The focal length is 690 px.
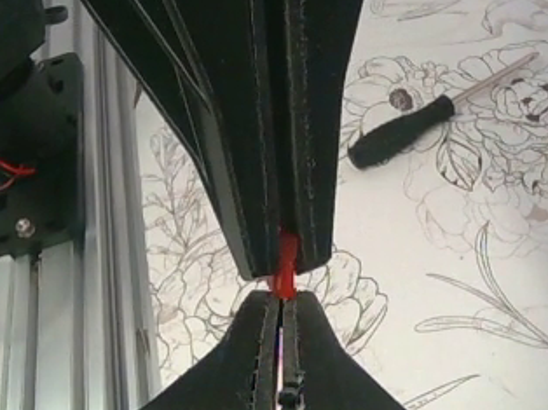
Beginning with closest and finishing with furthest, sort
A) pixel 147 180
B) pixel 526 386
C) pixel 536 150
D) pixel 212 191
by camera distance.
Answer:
pixel 212 191 → pixel 526 386 → pixel 536 150 → pixel 147 180

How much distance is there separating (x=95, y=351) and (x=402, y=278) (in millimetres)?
179

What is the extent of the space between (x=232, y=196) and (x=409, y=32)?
0.415 metres

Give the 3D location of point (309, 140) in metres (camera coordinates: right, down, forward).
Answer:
(0.006, -0.011, 0.122)

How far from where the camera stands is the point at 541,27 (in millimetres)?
477

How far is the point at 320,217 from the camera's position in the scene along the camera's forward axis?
13.2 centimetres

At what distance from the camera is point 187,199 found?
0.452 meters

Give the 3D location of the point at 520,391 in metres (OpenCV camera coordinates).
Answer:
(0.117, 0.088, 0.318)

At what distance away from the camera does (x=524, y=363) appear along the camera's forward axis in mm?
327

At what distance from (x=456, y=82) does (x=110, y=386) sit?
11.53 inches

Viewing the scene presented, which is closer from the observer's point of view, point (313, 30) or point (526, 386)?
point (313, 30)

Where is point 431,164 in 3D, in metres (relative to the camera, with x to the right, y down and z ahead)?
(0.097, -0.025, 0.421)

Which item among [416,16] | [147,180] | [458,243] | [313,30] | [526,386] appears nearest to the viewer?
[313,30]

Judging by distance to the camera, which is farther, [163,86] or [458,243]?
[458,243]

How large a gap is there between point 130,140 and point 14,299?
0.143 metres

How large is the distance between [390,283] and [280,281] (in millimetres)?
246

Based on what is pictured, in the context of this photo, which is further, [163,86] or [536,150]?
[536,150]

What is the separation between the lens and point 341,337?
1.181ft

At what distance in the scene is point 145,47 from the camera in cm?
14.6

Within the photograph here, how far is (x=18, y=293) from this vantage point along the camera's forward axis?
43.3cm

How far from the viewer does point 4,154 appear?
47.8 centimetres

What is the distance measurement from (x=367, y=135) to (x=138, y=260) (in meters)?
0.163

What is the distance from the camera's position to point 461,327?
0.347 meters
